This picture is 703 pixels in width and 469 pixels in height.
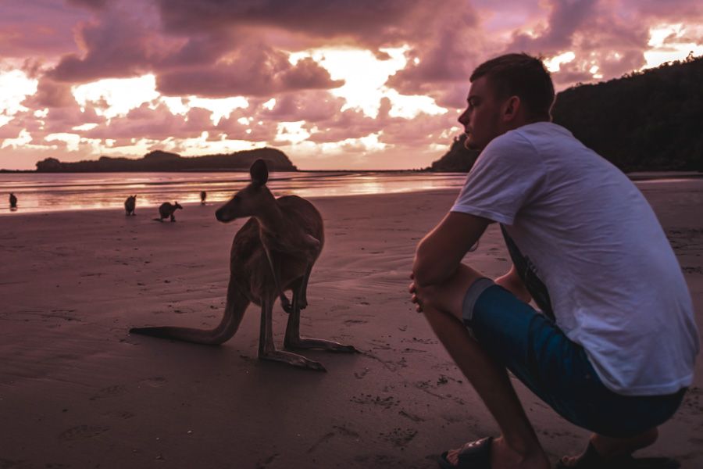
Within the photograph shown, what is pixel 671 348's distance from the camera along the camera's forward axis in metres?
1.59

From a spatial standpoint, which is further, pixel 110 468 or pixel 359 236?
pixel 359 236

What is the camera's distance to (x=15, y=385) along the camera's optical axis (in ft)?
9.15

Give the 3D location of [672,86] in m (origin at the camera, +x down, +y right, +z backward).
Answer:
(-12.72, 27.56, -48.34)

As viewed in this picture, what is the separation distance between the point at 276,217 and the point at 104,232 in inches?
272

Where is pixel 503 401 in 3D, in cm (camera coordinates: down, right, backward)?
(58, 53, -195)

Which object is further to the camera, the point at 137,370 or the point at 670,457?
the point at 137,370

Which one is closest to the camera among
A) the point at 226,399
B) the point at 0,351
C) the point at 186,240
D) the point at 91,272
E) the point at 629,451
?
the point at 629,451

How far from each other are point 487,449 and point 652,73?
63331 mm

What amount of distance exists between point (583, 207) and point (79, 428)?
7.07 feet

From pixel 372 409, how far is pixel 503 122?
56.1 inches

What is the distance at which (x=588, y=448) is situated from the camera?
205 centimetres

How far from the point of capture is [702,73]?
47656 mm

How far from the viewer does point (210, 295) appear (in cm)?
475

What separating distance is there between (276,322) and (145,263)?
2790 mm

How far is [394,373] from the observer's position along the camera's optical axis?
10.0 ft

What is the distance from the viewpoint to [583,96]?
61.9 metres

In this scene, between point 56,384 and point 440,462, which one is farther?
point 56,384

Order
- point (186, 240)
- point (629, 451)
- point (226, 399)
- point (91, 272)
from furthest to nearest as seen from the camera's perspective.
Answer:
point (186, 240)
point (91, 272)
point (226, 399)
point (629, 451)

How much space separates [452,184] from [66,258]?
24.0 metres

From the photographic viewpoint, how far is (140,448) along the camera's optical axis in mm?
2219

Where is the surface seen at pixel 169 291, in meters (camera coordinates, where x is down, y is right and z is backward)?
(0.49, -1.58, -4.86)

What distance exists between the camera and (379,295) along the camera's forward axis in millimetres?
4668
